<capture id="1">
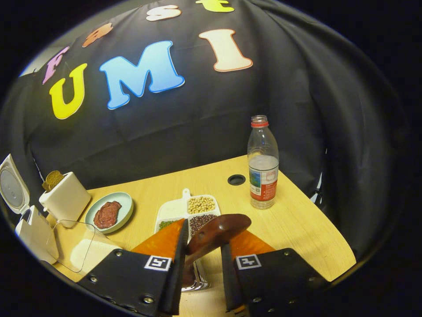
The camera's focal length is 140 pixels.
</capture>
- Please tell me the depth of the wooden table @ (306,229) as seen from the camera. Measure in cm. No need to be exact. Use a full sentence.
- From the lens, the wooden table @ (306,229) is about 20 centimetres away.
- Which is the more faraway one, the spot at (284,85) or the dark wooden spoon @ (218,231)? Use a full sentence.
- For the spot at (284,85) versus the dark wooden spoon @ (218,231), the deeper object is the spot at (284,85).
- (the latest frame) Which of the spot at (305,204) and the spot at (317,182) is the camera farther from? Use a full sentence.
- Of the spot at (305,204) and the spot at (317,182), the more distant from the viewpoint is the spot at (317,182).
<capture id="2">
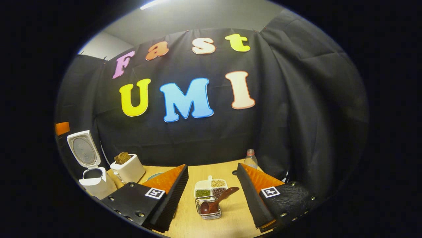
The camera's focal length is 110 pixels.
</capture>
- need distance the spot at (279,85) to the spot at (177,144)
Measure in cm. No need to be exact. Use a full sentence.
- The straight-line distance between the spot at (279,85) and the spot at (177,144) is 87 centimetres.
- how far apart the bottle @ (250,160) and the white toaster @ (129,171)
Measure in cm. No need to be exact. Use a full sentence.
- The straight-line distance between the bottle @ (250,160) and the white toaster @ (129,171) is 61 centimetres.
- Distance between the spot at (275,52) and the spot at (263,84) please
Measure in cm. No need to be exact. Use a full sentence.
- The distance from the spot at (275,52) to the spot at (263,84) is 45 centimetres.
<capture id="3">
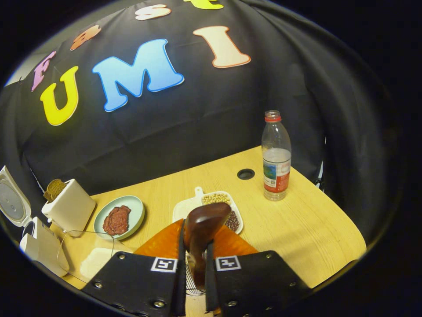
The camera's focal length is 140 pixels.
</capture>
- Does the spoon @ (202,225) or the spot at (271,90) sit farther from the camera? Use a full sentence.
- Checking the spoon @ (202,225) against the spot at (271,90), the farther from the camera turns out to be the spot at (271,90).
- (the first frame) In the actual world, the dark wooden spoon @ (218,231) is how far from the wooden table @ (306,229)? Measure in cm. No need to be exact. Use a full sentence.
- Taking depth into account, the dark wooden spoon @ (218,231) and the wooden table @ (306,229) are 24 centimetres apart.
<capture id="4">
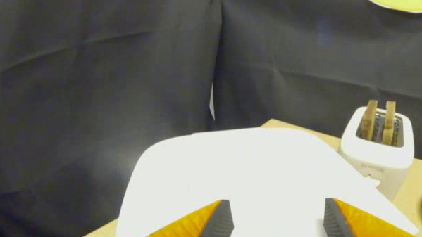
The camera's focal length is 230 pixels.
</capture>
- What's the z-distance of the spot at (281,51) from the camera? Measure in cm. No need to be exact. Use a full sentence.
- The distance from the camera to the spot at (281,51) is 71 centimetres.
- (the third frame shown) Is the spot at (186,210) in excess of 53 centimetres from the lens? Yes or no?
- No
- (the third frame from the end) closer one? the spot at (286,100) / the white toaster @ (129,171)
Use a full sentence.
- Out of the spot at (286,100) and the white toaster @ (129,171), closest to the camera is the white toaster @ (129,171).
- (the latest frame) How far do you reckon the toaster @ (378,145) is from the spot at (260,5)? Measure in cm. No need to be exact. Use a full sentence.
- The Euclidean distance from the toaster @ (378,145) to the spot at (260,5) measures 67 centimetres.
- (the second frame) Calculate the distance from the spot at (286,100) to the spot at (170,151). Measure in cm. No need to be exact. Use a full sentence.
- The real-world distance between the spot at (286,100) and the spot at (170,151) is approximately 92 centimetres.
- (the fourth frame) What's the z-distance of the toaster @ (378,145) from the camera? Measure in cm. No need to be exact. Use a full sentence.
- The distance between the lens and the toaster @ (378,145) is 30 centimetres.
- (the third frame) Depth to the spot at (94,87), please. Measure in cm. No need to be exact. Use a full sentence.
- The camera is separated from the spot at (94,87) by 35 centimetres.
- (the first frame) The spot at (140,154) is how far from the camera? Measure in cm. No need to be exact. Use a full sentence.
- From where the picture was taken, the spot at (140,154) is about 52 centimetres away.
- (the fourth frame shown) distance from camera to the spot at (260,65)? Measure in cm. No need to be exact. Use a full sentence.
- Relative to the camera, the spot at (260,65) sits at a depth of 79 centimetres.
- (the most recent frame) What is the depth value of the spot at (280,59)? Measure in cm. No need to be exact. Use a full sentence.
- The distance from the camera to the spot at (280,59) is 72 centimetres.
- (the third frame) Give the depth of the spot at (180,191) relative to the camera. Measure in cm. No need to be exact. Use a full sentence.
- From the lens, the spot at (180,191) is about 41 centimetres away.
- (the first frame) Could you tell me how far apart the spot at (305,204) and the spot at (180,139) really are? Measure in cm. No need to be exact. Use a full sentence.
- A string stretched from the spot at (305,204) to the spot at (180,139) would measure 47 centimetres.
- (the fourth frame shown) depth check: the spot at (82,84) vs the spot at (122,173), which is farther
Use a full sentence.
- Of the spot at (82,84) and the spot at (122,173), the one with the larger depth is the spot at (122,173).
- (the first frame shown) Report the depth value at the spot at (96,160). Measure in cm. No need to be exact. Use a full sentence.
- The camera is separated from the spot at (96,160) by 49 centimetres.
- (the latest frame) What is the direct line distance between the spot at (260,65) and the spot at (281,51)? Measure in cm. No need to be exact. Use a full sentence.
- The spot at (260,65) and the spot at (281,51) are 11 centimetres apart.
